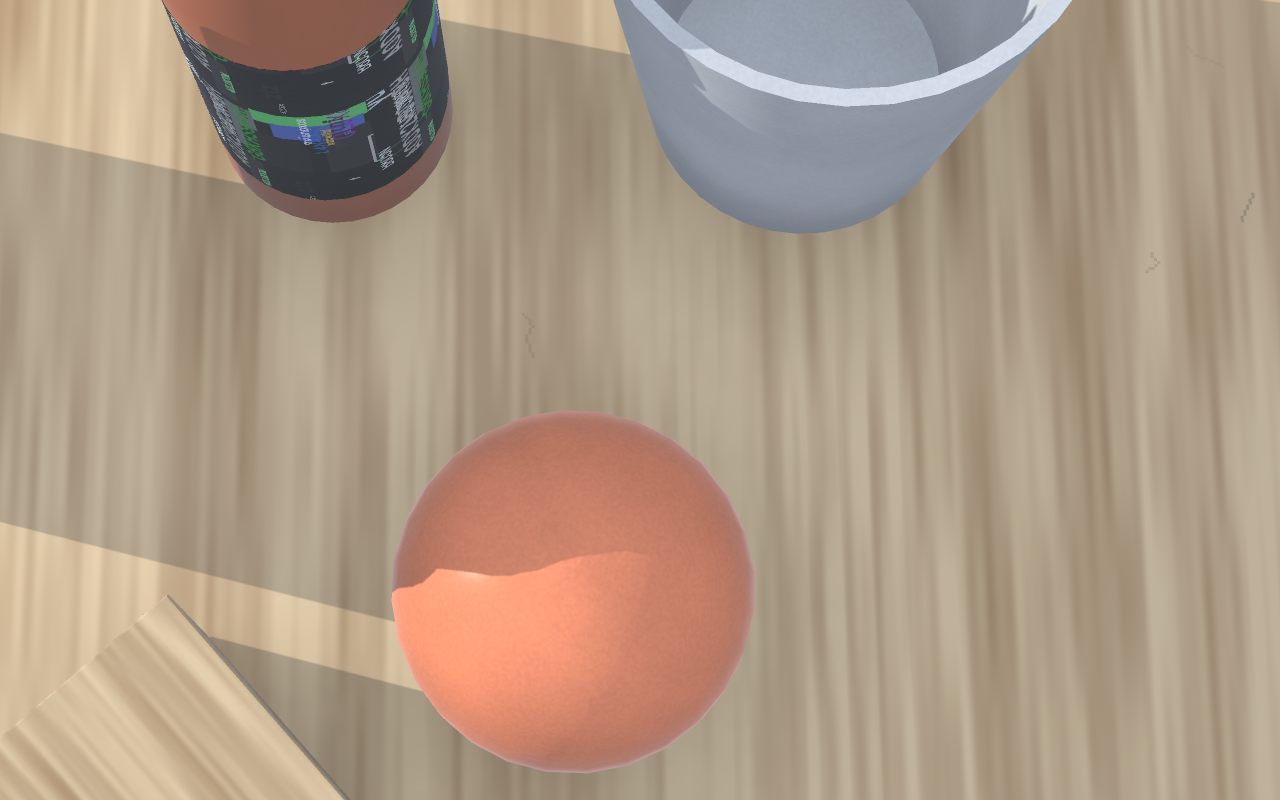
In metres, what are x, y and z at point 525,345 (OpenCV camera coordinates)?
(-0.023, -0.011, 0.534)

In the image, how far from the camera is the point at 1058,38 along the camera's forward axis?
55.1 centimetres

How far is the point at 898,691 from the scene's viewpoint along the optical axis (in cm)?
51.8

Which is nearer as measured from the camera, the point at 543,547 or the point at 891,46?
the point at 543,547

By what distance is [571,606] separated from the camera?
0.455 metres

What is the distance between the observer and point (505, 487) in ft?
1.522

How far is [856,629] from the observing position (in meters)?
0.521

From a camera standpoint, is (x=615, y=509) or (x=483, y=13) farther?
(x=483, y=13)

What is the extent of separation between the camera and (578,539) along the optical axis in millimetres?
457

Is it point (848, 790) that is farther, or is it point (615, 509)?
point (848, 790)

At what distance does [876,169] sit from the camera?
483mm

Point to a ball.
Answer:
(573,591)

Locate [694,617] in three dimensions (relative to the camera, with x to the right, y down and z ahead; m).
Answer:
(0.010, 0.038, 0.463)

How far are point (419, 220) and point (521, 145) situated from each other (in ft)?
0.086

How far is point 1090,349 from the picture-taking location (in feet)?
1.756

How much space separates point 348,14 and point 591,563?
10.2 cm

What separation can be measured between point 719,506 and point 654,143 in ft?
0.327

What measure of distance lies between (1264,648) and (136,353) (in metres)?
0.232
